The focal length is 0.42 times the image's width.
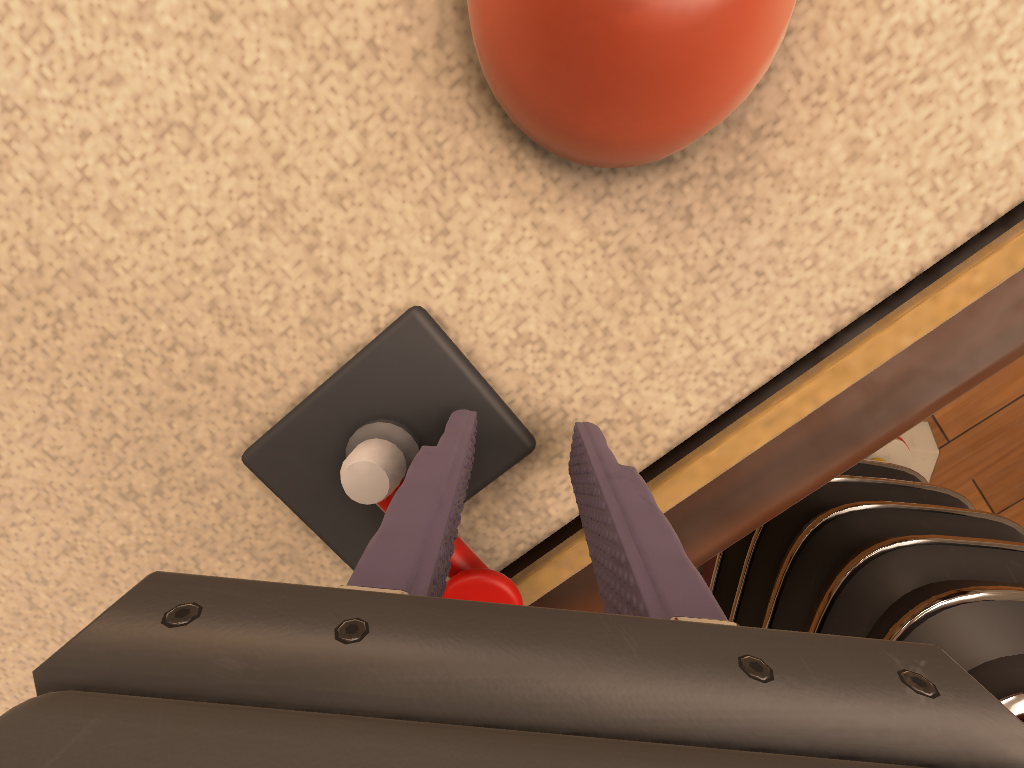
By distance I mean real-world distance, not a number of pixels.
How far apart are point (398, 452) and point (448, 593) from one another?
0.064 m

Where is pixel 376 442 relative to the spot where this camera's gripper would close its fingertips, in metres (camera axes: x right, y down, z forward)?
(-0.065, 0.000, -0.005)

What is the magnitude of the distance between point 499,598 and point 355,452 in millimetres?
88

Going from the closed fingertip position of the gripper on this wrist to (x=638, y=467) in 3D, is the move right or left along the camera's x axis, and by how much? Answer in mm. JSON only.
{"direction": "right", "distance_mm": 58}

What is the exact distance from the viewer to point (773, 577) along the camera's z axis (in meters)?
0.710

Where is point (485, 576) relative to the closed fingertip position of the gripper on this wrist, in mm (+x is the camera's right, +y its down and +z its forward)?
(-16, 56, -12)

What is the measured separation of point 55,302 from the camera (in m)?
0.211

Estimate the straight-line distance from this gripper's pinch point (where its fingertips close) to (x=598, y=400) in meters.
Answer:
0.043

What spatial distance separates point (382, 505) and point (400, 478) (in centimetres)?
1.4

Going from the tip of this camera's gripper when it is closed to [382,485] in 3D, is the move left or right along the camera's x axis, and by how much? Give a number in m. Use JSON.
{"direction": "left", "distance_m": 0.059}

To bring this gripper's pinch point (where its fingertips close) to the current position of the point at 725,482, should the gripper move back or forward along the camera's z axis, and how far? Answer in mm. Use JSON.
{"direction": "forward", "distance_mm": 35}

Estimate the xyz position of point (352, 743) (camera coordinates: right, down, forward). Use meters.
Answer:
(-0.017, 0.039, 0.050)

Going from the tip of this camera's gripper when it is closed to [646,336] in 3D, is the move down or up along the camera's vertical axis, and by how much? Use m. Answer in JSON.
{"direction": "up", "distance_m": 0.048}

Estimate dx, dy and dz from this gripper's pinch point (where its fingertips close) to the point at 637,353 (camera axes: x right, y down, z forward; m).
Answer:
(0.054, -0.040, 0.008)

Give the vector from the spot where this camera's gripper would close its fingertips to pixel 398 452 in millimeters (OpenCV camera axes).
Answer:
(-56, 5, -2)

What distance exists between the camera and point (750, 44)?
5.83 inches

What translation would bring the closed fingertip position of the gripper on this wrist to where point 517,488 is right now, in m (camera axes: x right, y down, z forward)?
(-0.002, 0.027, 0.026)

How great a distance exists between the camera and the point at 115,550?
0.244m

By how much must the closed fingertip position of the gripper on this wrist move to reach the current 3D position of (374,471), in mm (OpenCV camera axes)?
(-62, 11, -17)

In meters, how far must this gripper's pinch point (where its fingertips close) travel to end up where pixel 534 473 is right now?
0.031
